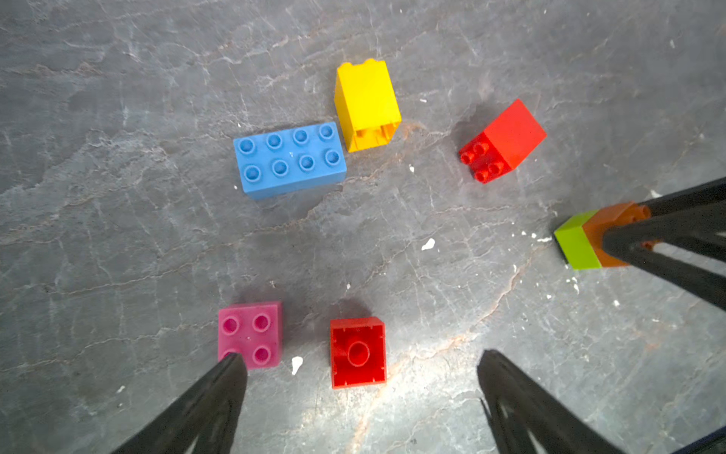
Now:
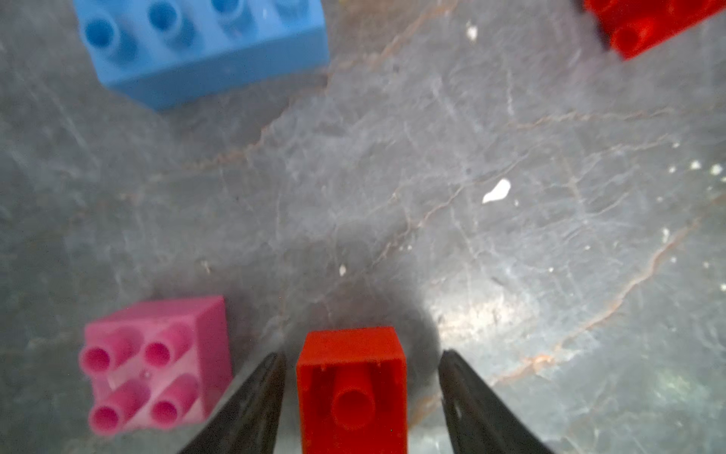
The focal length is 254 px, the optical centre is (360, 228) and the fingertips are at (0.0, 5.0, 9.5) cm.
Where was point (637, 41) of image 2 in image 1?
[489, 175]
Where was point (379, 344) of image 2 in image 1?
[370, 321]
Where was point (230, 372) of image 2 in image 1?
[282, 346]
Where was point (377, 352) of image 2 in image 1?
[371, 322]
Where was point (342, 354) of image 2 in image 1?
[353, 323]
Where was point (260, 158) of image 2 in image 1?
[306, 225]
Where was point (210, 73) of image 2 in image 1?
[289, 187]
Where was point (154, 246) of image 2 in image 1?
[244, 271]
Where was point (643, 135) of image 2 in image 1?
[497, 218]
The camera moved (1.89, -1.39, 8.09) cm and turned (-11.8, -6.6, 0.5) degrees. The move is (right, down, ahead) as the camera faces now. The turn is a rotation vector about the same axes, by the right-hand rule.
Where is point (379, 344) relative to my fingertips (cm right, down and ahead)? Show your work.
In image 1: (370, 321)
Lens distortion: small
With the camera's turn undone = (370, 321) rotated by (11.8, 6.6, -0.5) degrees = (399, 266)
Disparity in y = 266 - 344 = -78 px
Pixels from centre = 266 - 228 = 38 px
Depth = (focal length × move down - pixels from centre × move ahead) / disparity = (254 × (-1.39) - 38 × 8.09) / (-78) = (-353.06 - 307.42) / (-78) = -660.48 / (-78) = 8.5 cm
Right of the camera ≈ 0.6 cm
Down from the camera ≈ 3.6 cm
From the fingertips = (right, down, depth) - fingertips = (0.6, 3.6, 8.5) - (0.0, 5.0, 9.5) = (0.6, -1.4, -1.0) cm
Would the fingertips close on that exact spot? maybe
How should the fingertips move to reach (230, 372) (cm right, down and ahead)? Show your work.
In image 1: (282, 346)
Lens distortion: small
With the camera's turn undone = (282, 346) rotated by (11.8, 6.6, -0.5) degrees = (318, 285)
Disparity in x = 318 - 230 = 88 px
Pixels from centre = 318 - 360 = -42 px
Depth = (focal length × move right - pixels from centre × move ahead) / disparity = (254 × 1.89 - (-42) × 8.09) / 88 = (480.06 - (-339.78)) / 88 = 819.84 / 88 = 9.3 cm
Right of the camera ≈ -4.8 cm
Down from the camera ≈ 4.9 cm
From the fingertips = (right, down, depth) - fingertips = (-4.8, 4.9, 9.3) - (0.0, 5.0, 9.5) = (-4.8, -0.1, -0.2) cm
Would the fingertips close on that exact spot? maybe
